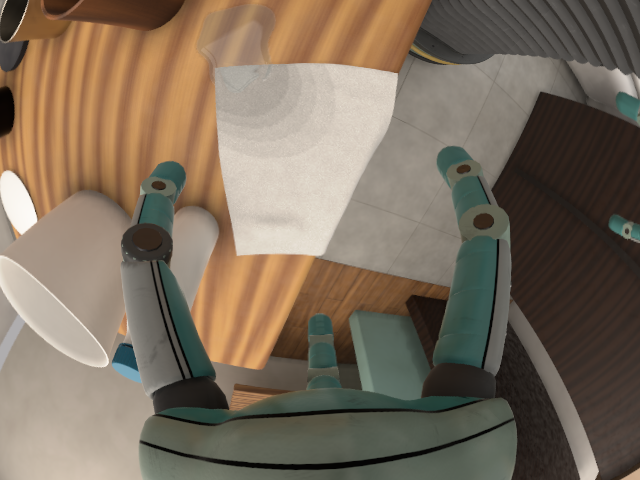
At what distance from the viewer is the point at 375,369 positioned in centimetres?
134.1

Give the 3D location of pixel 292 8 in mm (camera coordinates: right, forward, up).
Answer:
(-31, 192, 259)

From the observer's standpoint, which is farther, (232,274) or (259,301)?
(259,301)

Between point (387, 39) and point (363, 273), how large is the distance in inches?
54.22

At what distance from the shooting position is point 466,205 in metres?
0.077

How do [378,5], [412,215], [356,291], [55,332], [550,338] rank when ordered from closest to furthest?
[378,5]
[55,332]
[550,338]
[412,215]
[356,291]

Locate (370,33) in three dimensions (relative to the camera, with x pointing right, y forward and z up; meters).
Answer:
(0.059, 0.215, 0.240)

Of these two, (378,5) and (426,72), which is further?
(426,72)

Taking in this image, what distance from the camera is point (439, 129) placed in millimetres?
1023

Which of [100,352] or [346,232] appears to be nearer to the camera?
[100,352]

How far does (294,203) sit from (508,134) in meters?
1.401

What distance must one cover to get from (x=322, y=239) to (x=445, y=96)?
1.042 metres

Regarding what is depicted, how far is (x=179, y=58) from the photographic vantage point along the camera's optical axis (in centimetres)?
20.8

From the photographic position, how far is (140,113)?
23.8 cm

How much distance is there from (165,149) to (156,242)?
0.286 m

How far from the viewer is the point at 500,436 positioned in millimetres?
27

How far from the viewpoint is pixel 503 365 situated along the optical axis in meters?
1.343

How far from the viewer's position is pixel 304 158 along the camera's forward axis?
304mm

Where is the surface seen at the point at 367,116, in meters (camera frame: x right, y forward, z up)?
(0.058, 0.277, 0.152)

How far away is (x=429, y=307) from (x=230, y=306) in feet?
5.105

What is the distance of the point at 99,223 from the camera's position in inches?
10.19

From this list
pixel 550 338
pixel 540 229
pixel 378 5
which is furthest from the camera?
pixel 540 229

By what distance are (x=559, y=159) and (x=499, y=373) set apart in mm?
1433
